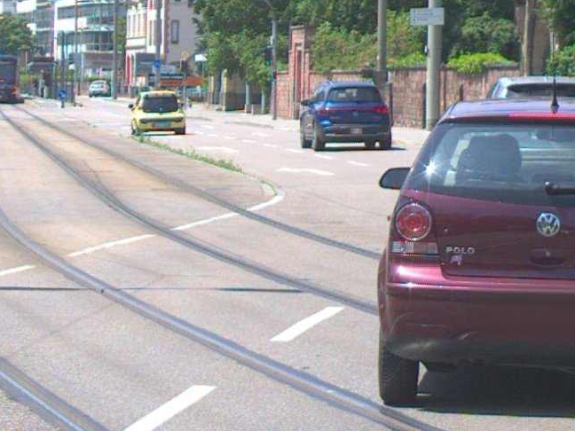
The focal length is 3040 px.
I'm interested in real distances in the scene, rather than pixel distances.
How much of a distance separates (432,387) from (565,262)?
1.00 metres

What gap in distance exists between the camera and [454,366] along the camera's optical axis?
13530 millimetres

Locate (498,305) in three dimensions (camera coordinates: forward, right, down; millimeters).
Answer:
(13423, 929, 394)

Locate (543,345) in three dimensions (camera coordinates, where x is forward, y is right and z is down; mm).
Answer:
(13379, 1123, 566)

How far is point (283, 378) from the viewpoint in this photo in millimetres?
15764

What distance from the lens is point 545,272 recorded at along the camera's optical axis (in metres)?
13.5

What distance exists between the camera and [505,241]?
1347 centimetres

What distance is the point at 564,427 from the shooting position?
44.3 ft

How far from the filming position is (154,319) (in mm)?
19281

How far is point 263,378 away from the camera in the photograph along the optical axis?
1573 centimetres

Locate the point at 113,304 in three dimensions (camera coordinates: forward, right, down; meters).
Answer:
(20.69, -1.19, 0.60)

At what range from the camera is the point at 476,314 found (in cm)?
1343

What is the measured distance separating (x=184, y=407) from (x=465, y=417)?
1.32m

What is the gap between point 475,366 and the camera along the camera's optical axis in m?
13.5
